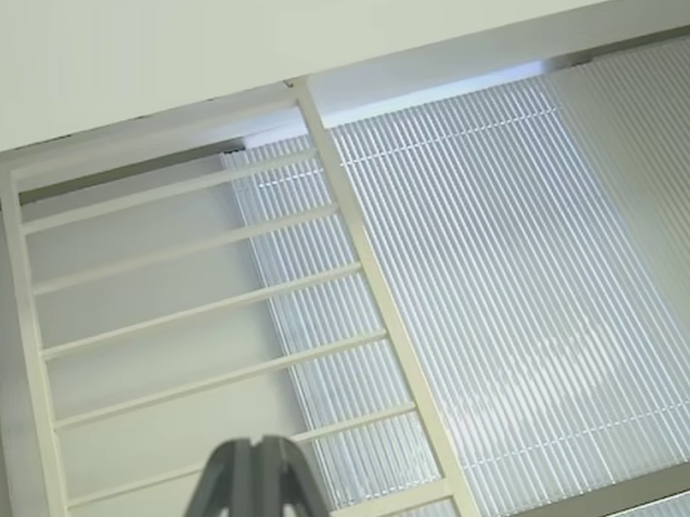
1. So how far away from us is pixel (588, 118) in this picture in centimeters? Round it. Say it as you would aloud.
One hundred sixty-two centimetres
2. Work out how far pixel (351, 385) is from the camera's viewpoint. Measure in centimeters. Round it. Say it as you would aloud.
One hundred thirty-six centimetres
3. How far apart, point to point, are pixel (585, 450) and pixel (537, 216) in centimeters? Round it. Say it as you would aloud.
Forty-eight centimetres
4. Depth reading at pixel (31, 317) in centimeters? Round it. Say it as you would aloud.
One hundred forty-two centimetres
